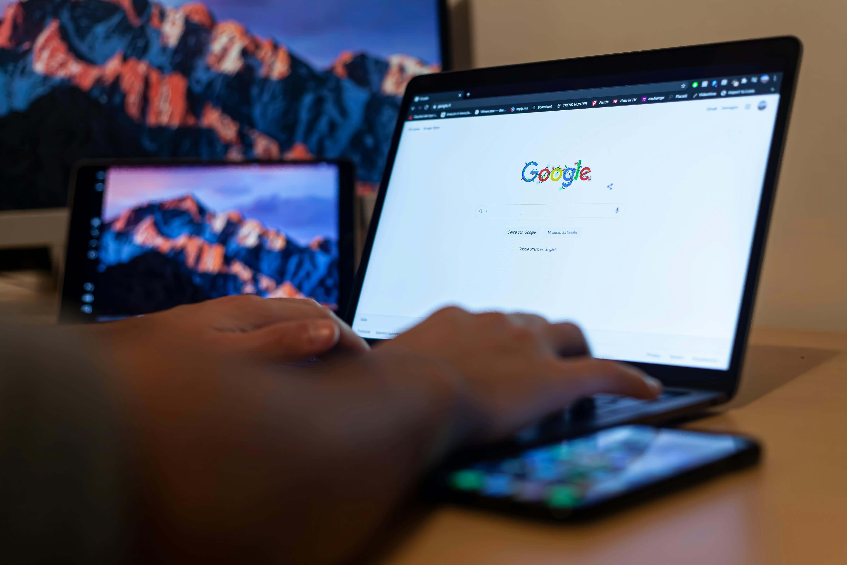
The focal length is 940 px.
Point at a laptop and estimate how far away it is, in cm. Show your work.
Location: (590, 210)
Edges: (367, 237), (773, 186)
Size in pixels = sqrt((773 - 367)^2 + (237 - 186)^2) = 409 px
Actual size: about 26.7 cm
Depth = focal length * actual size / size in pixels = 940 * 26.7 / 409 = 61.4 cm
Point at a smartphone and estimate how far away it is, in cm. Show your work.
Location: (595, 471)
Edges: (432, 494), (760, 448)
Size in pixels = sqrt((760 - 432)^2 + (494 - 448)^2) = 331 px
Actual size: about 14.1 cm
Depth = focal length * actual size / size in pixels = 940 * 14.1 / 331 = 40.0 cm
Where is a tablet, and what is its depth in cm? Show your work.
Location: (204, 234)
Edges: (67, 249), (351, 221)
Size in pixels = sqrt((351 - 67)^2 + (249 - 221)^2) = 285 px
Actual size: about 27.5 cm
Depth = focal length * actual size / size in pixels = 940 * 27.5 / 285 = 90.7 cm
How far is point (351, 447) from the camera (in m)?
0.36
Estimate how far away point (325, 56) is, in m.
1.02
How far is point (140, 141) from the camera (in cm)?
100.3
